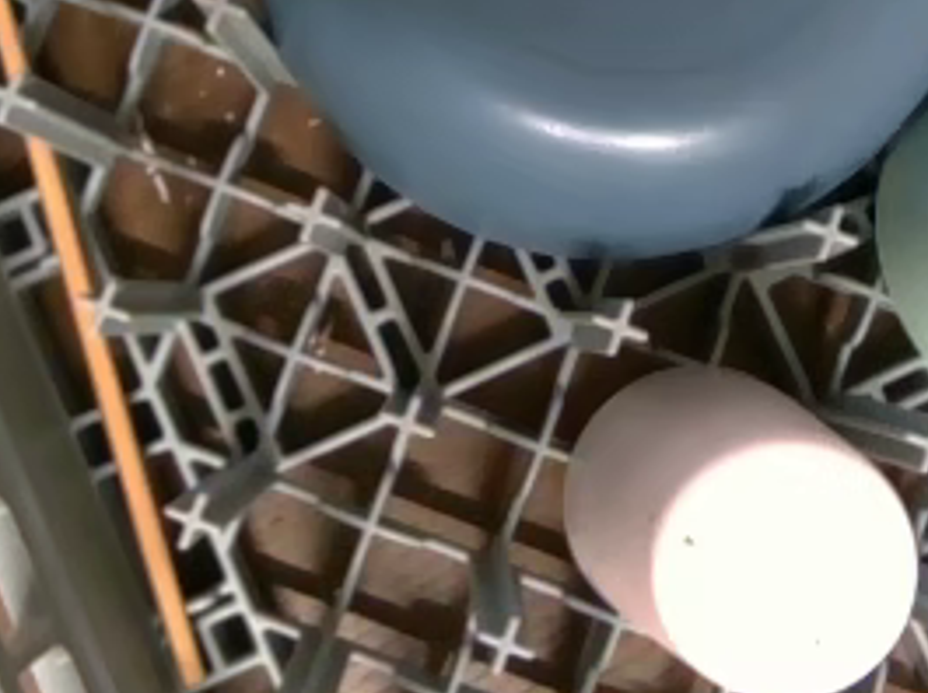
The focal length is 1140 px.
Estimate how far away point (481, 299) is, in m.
0.339
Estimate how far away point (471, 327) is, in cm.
34.0
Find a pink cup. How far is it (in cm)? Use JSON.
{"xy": [740, 537], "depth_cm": 23.8}
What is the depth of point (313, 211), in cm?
33.2
